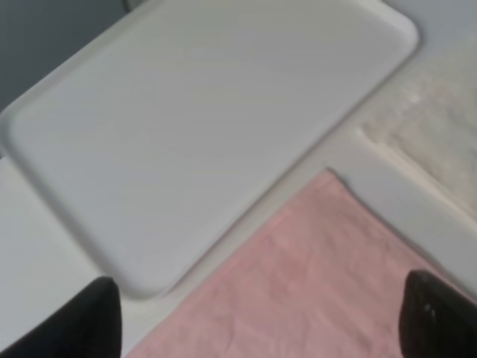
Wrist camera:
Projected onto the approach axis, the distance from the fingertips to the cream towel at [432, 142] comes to 0.28 m.
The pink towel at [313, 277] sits 0.24 m from the gripper's fingertips.
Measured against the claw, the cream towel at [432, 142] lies right.
